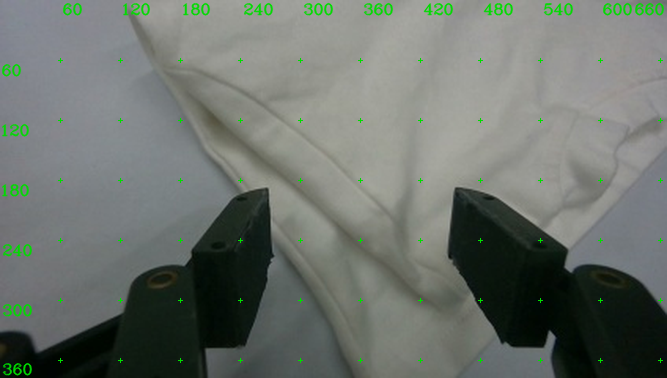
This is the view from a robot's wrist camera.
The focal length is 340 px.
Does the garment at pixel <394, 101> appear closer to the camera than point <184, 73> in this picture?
No.

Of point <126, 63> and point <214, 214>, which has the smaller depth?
Point <214, 214>.

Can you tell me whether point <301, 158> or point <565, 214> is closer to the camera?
Point <301, 158>.

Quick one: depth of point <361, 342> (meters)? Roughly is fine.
0.11 metres.

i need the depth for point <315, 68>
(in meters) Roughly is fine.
0.12 metres.

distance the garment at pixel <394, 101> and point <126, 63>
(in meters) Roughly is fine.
0.12 metres.

